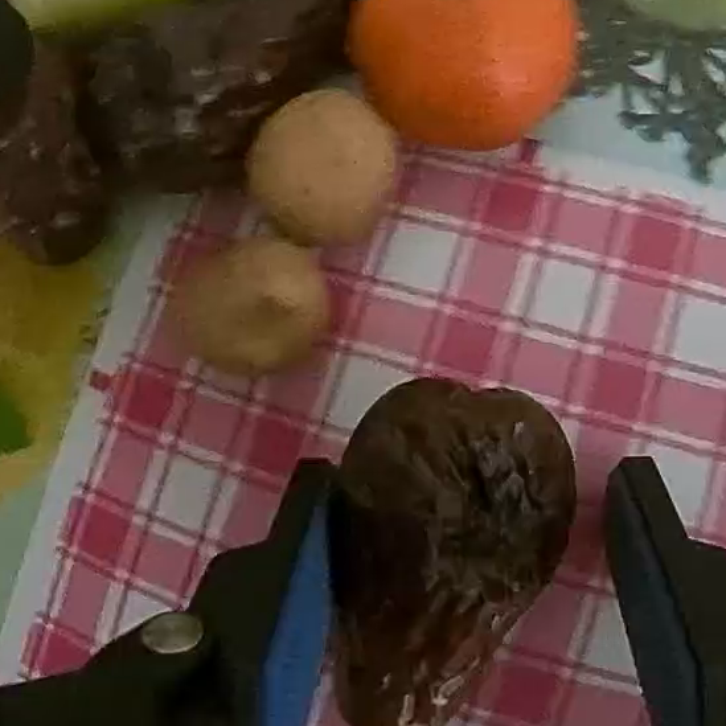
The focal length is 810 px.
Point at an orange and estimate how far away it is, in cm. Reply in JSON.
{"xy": [467, 29], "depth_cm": 12.3}
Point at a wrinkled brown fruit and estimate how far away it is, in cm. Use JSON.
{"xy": [452, 519], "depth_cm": 9.7}
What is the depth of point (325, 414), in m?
0.135
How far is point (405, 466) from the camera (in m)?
0.099
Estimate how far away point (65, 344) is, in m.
0.143
